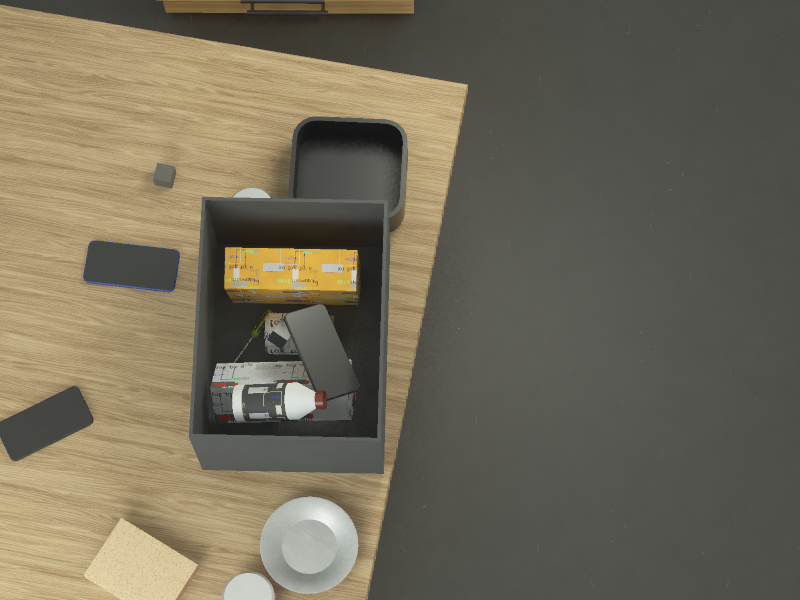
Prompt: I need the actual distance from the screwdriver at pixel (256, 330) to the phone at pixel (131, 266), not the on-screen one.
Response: 0.8 feet

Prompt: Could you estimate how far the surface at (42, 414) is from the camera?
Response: 12.3 feet

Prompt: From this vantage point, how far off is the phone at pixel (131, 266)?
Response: 12.5 feet

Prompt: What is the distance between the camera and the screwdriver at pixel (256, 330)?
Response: 12.4 feet

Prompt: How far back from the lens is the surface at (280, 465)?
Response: 12.0 feet

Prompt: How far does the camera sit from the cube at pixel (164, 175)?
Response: 12.6 feet

